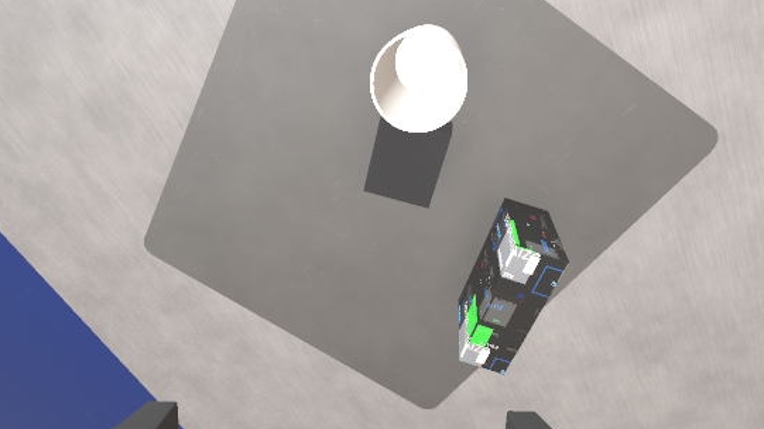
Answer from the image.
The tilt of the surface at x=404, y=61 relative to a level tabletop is 1 degree.
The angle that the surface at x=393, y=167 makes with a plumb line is 90 degrees.
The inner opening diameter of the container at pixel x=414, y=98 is 61 mm.
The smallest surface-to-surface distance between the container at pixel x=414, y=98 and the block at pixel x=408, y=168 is 13 mm.
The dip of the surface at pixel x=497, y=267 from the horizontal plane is 89 degrees.
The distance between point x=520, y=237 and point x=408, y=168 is 112 mm.
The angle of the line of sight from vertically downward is 26 degrees.
